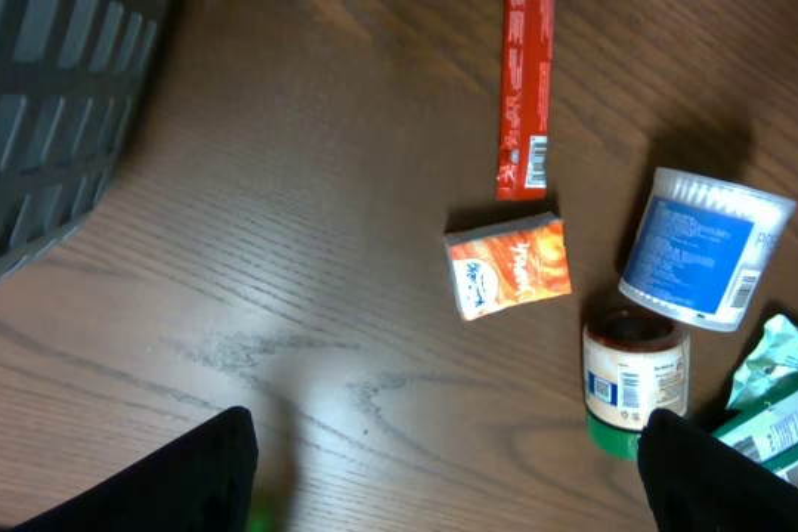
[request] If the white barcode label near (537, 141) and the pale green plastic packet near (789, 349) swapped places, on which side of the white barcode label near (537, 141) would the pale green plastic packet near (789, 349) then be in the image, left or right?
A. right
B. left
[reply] B
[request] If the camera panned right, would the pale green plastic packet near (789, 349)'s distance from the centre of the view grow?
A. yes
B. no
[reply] B
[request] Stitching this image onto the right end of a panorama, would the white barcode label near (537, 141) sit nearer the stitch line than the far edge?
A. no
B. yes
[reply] A
